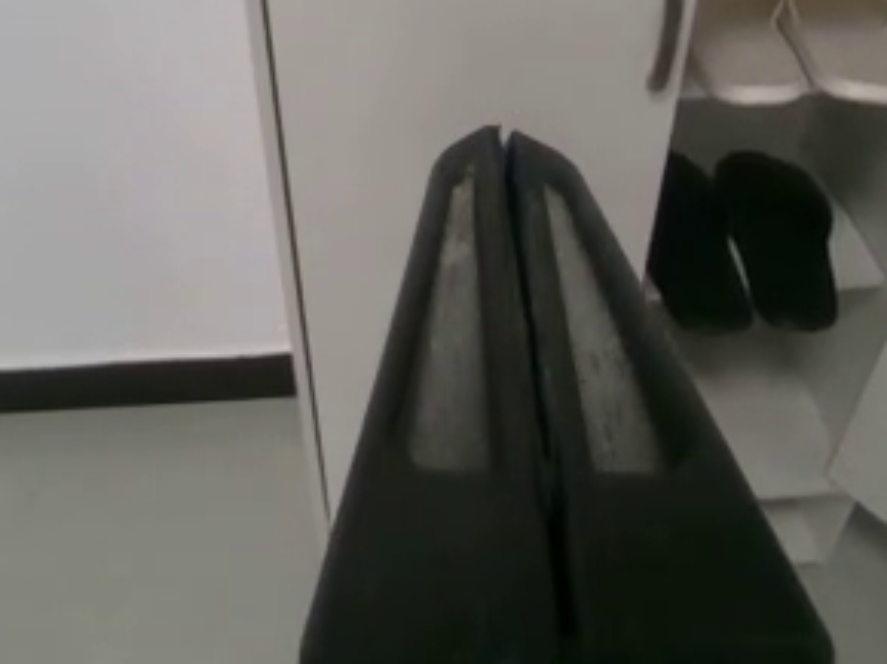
Tell me how wide the black slipper at [769, 191] is. In mm, please. No need to be exact. Answer in a sentence. It's about 97 millimeters across.
Estimate how far from the lens the black slipper at [769, 191] is. In mm, please. No need to be exact. Tell me briefly. Maybe 1019 millimeters.
